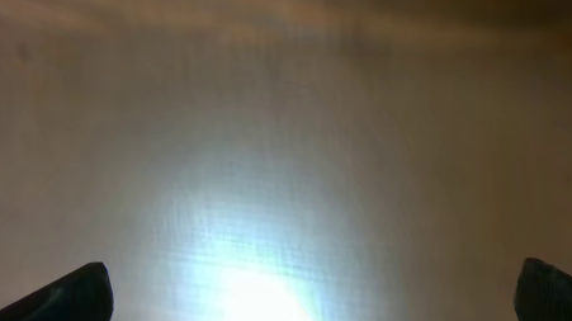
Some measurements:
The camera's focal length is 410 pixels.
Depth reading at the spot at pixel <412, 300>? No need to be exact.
25 centimeters

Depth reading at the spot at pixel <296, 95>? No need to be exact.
24 centimeters

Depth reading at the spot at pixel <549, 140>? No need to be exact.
22 centimeters

